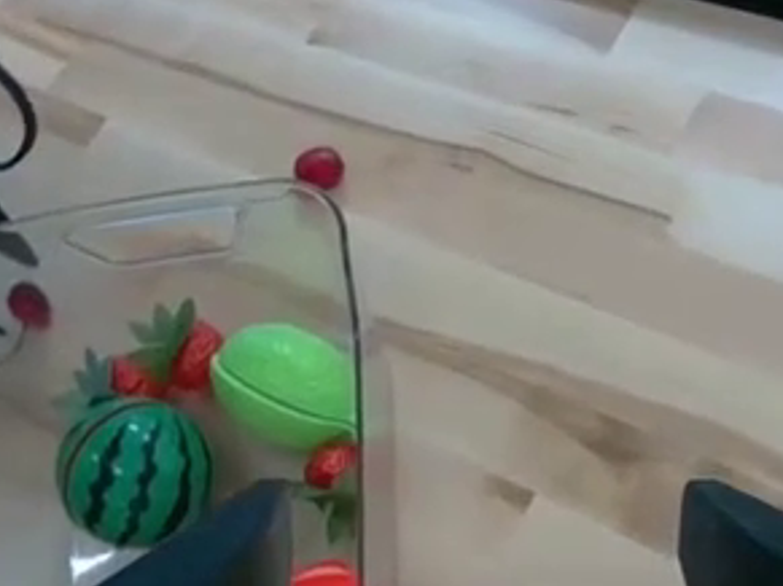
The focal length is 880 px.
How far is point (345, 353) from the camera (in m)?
0.409
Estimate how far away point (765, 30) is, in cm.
43.7
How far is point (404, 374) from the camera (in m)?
0.399
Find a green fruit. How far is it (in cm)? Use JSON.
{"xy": [283, 380], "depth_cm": 36.0}
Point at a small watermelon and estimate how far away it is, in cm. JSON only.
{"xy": [135, 450], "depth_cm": 34.6}
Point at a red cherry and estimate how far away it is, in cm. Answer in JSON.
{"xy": [318, 168], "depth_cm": 43.9}
